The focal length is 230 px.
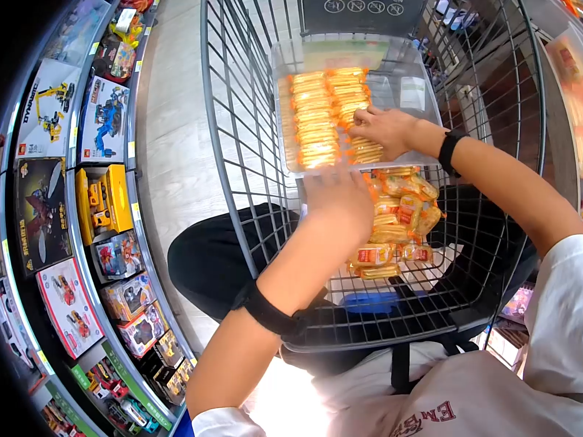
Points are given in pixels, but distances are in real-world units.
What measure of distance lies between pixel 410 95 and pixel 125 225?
4.027ft

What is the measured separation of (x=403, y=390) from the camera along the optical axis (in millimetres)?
272

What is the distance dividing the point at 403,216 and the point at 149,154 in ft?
4.195

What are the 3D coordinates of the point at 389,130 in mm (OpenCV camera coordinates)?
(169, -161, 351)

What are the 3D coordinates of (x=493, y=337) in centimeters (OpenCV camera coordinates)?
(69.8, 43.0, 46.5)

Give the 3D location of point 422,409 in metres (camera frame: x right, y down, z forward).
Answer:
(0.129, 0.207, 0.144)

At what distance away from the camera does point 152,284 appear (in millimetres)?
1000

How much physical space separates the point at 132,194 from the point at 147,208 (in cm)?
20.1

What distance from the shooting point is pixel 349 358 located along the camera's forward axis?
0.345 m

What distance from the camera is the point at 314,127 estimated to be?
0.463m

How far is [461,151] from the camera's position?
0.225m

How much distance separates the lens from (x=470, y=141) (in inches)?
8.37

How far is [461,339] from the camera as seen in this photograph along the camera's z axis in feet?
1.046

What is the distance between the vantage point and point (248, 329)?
0.568 ft

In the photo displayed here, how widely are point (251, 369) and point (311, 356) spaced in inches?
8.80

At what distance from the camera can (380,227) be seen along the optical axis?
1.333 feet
